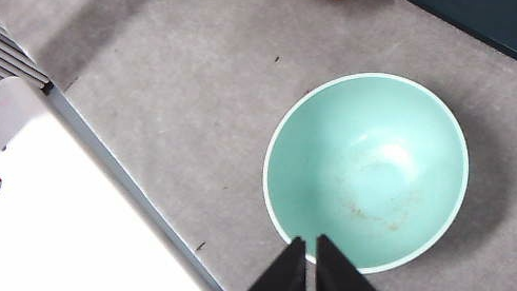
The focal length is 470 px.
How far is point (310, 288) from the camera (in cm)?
31.4
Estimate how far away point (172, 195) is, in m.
0.373
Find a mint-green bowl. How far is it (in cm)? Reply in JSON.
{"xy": [366, 168], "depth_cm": 32.8}
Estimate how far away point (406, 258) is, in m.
0.251
